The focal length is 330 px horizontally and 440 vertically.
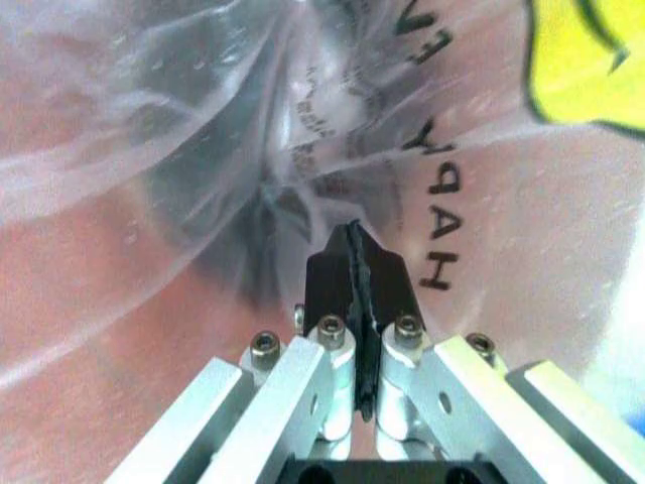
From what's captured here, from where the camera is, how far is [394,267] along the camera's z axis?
0.382ft

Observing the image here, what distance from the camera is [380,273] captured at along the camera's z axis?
0.114 metres

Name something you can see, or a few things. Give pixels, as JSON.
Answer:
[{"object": "bag", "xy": [202, 131]}]
